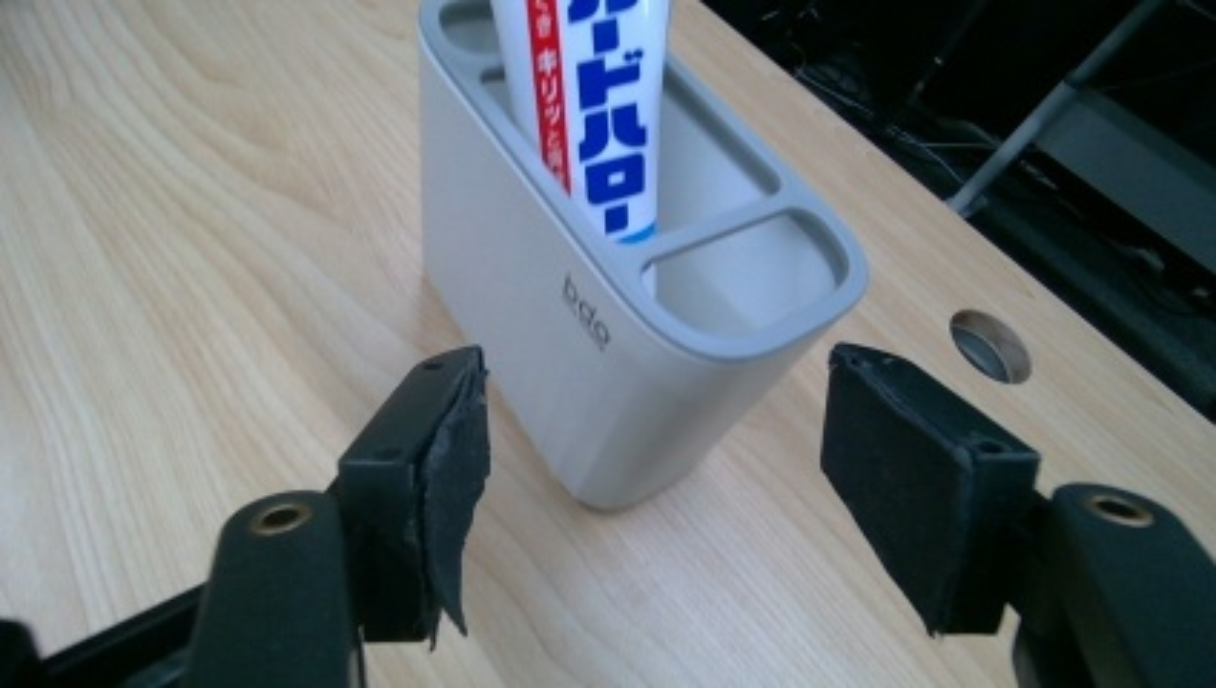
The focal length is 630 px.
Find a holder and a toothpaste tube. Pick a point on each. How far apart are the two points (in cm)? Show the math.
Holder: at (640, 336), depth ≈ 14.6 cm
Toothpaste tube: at (583, 47), depth ≈ 15.9 cm
Difference in the image plane ≈ 7.6 cm
Depth difference = 15.9 - 14.6 = 1.3 cm
Straight-line distance = √(difference in the image plane² + depth difference²) = √(7.6² + 1.3²) = 7.7 cm
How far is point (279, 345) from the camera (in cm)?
23.7
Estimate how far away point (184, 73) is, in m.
0.304
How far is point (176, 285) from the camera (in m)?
0.239
